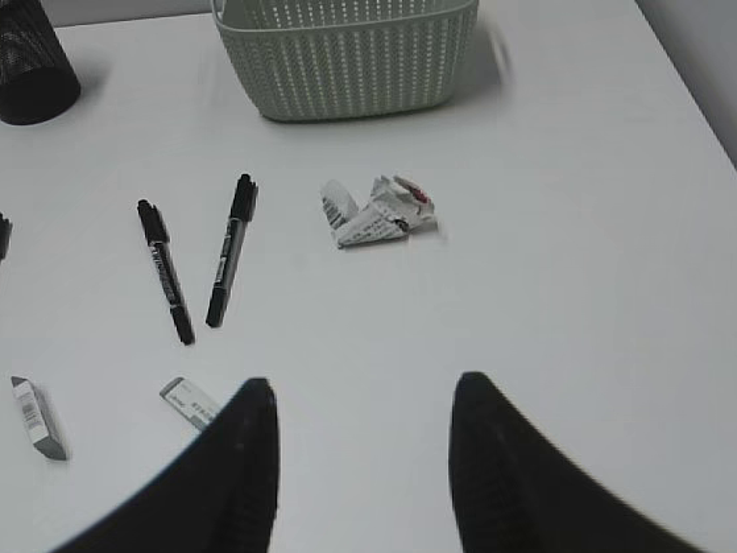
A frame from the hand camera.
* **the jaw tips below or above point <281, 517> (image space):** above
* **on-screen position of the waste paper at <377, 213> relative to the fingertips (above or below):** above
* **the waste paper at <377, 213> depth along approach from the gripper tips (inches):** 13
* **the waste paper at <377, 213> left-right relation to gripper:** right
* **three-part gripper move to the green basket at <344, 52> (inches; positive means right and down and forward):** 0, -1, 16
